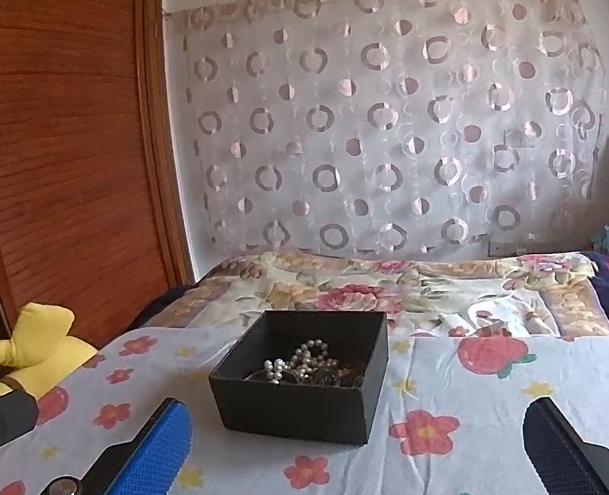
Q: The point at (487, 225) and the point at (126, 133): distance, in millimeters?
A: Best guess: 1744 mm.
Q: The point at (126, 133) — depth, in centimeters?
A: About 122.6 cm from the camera.
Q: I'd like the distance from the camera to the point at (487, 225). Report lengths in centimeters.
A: I'd estimate 200.6 cm.
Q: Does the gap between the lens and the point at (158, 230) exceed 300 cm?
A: No.
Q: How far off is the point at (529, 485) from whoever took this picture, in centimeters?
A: Roughly 21.2 cm from the viewpoint.
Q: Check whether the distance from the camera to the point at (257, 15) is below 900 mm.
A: No.
